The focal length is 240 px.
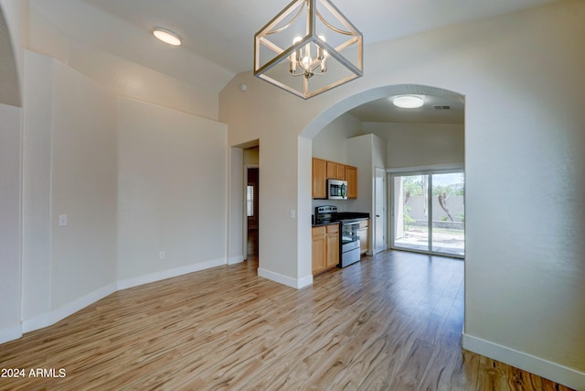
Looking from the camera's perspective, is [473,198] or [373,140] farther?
[373,140]

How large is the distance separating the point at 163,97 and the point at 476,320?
17.6 feet

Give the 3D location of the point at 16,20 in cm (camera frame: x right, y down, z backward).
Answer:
(-242, -153, -211)

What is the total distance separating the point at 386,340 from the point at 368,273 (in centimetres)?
207

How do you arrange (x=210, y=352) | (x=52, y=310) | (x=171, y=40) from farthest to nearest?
(x=171, y=40), (x=52, y=310), (x=210, y=352)

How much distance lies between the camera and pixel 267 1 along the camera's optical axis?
2.46m

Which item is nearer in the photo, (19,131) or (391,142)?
(19,131)

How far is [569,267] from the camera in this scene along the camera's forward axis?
5.93 ft

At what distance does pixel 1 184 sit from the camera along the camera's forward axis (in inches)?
90.5

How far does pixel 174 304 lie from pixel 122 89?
3.38 m

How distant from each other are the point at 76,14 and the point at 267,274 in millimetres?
4368

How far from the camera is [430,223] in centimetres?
577

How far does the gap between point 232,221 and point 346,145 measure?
336cm

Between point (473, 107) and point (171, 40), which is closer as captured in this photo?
point (473, 107)

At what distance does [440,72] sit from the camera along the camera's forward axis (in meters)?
2.34

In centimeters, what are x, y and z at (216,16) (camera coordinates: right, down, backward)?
(-90, -211, -283)

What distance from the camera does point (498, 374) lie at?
189 cm

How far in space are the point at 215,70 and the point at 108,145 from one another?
2235 millimetres

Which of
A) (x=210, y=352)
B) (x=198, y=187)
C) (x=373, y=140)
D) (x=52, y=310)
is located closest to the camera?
(x=210, y=352)

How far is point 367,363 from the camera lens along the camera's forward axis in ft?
6.57

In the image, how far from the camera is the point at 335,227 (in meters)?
4.59

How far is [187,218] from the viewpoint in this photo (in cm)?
425

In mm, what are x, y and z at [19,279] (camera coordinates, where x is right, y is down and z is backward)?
(-2706, 834, -2385)
